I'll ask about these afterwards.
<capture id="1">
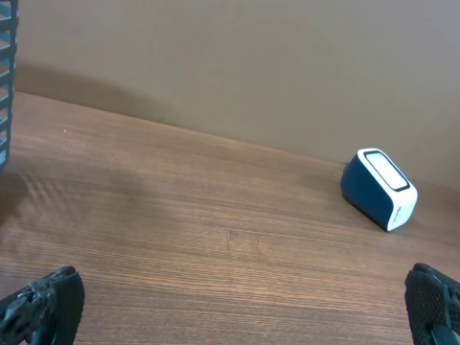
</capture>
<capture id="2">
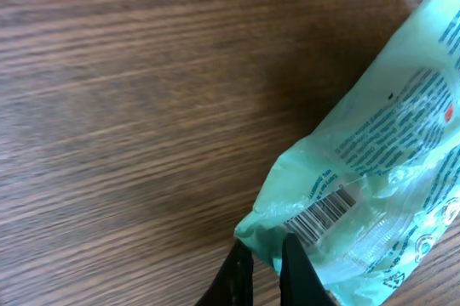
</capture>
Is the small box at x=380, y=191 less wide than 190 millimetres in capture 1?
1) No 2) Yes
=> 2
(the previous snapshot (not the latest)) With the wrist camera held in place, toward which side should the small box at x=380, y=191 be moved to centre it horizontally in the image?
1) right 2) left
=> 2
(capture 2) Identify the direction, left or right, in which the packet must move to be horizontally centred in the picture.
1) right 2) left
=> 2
